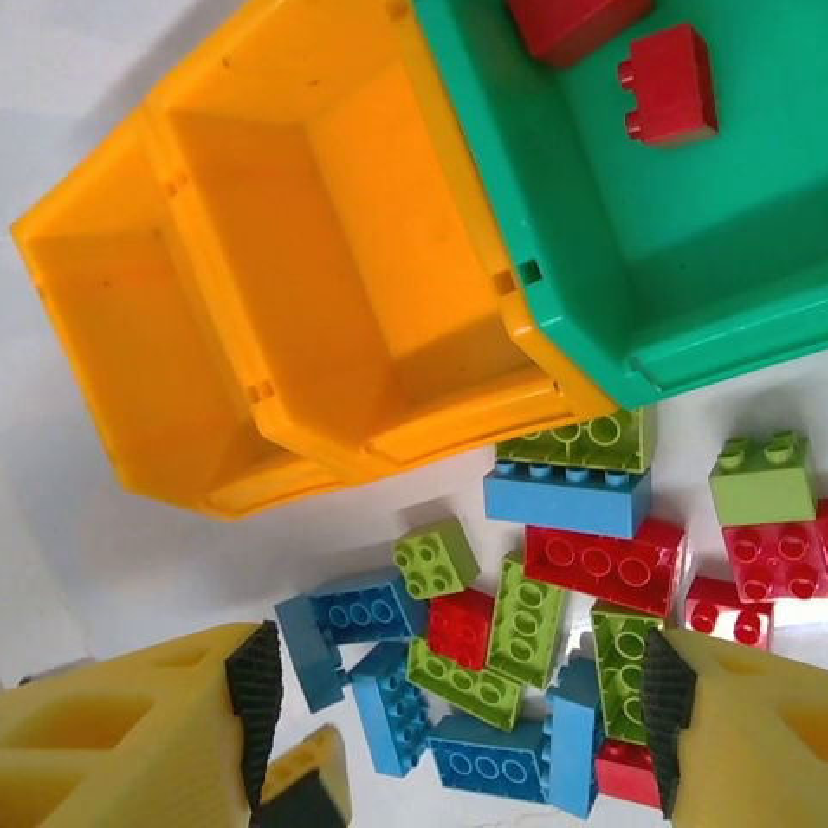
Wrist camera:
Camera's-eye view: which sideways move, right or left, would carry the gripper clear of the lime brick at pixel (761, 482)?
Answer: left
For someone behind the camera facing the same way, is the red lego at pixel (669, 75) on their right-hand side?
Answer: yes
Is a small leftward camera yaw a good way to centre the lime brick at pixel (761, 482)?
Answer: no
Reading the photo as a north-up map, which of the red lego at pixel (669, 75) or the lime brick at pixel (761, 482) would you reach first when walking in from its northern edge?
Answer: the red lego
